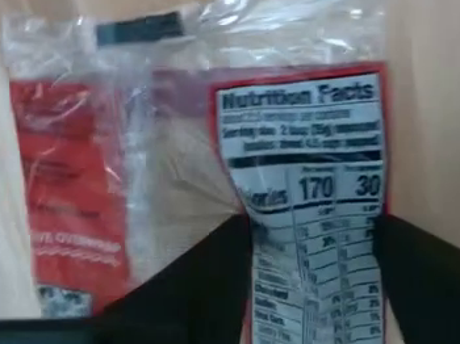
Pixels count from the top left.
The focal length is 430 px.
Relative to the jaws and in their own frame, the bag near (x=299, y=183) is 1 cm to the left, 2 cm up and 1 cm back.
